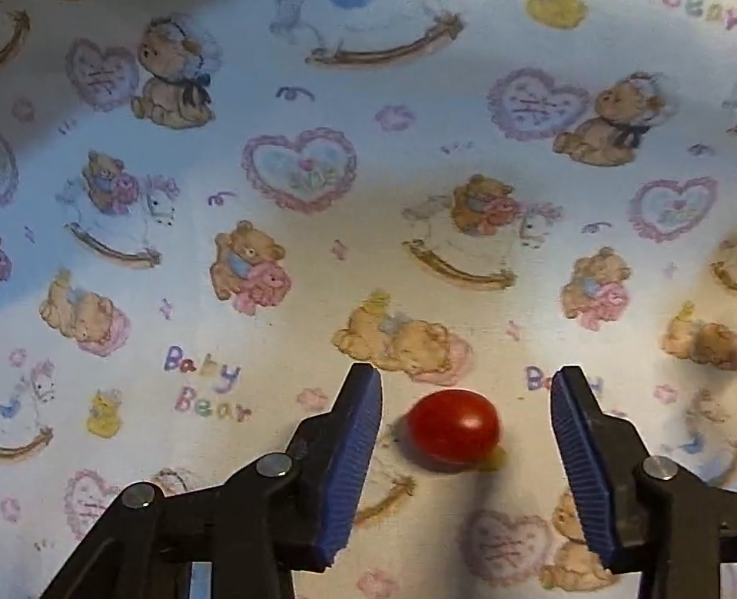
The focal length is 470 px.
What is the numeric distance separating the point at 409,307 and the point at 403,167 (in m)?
0.054

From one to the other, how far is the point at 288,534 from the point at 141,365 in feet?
0.402

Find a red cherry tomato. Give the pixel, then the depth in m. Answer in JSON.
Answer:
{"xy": [453, 428], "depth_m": 0.134}

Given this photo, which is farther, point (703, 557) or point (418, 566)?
point (418, 566)

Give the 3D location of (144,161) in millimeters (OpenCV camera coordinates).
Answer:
(-77, -43, 141)

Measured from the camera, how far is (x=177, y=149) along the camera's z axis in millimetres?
137

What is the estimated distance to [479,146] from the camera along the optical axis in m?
0.132

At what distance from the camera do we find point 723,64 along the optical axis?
0.094 meters

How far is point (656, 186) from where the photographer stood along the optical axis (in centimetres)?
13.7

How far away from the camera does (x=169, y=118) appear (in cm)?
12.9

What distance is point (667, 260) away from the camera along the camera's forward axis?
0.533 ft

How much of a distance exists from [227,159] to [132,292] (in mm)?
71

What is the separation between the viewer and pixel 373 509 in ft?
0.443

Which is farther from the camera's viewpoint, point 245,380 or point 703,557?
point 245,380

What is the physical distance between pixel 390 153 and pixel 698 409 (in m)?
0.153

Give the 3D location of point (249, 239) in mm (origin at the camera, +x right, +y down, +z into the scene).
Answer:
(-43, -20, 163)

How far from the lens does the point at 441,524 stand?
0.132 metres

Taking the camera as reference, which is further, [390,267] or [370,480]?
[390,267]
